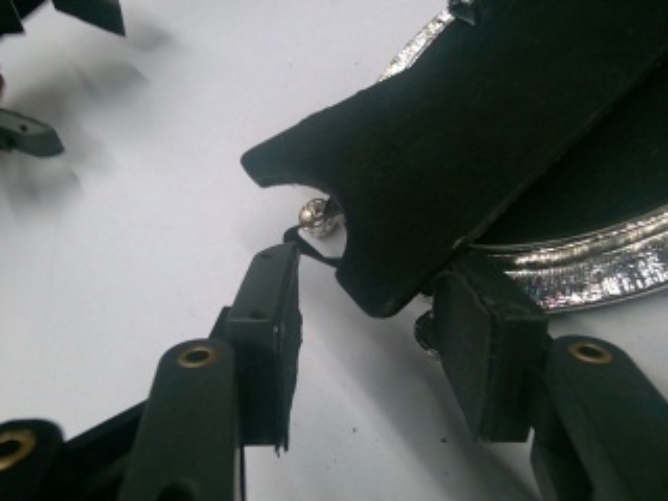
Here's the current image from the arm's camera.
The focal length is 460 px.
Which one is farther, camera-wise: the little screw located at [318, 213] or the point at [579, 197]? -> little screw located at [318, 213]
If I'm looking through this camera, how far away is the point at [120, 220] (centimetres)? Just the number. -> 19.5
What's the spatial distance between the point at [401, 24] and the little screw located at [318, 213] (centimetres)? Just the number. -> 10.3
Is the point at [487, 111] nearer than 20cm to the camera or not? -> yep
